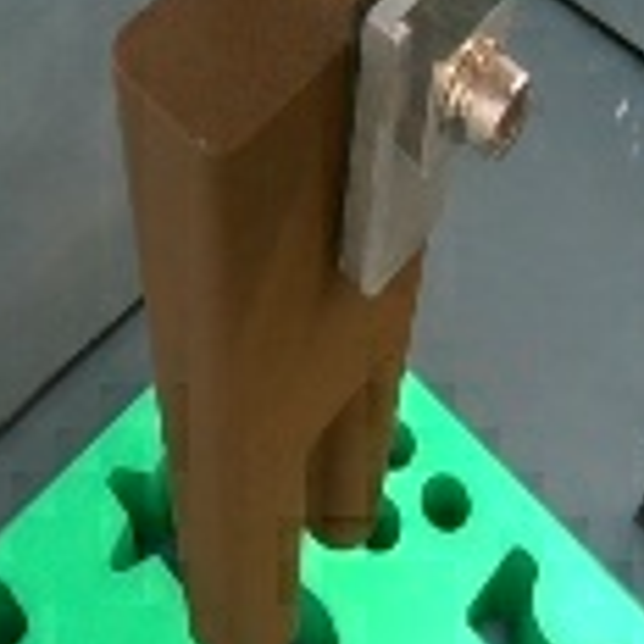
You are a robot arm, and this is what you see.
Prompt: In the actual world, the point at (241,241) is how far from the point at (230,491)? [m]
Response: 0.05 meters

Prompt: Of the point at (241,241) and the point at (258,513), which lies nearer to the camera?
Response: the point at (241,241)

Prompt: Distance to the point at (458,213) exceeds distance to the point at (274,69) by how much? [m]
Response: 0.42 meters

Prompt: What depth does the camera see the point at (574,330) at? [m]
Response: 0.50 meters

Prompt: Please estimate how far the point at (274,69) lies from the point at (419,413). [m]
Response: 0.30 meters

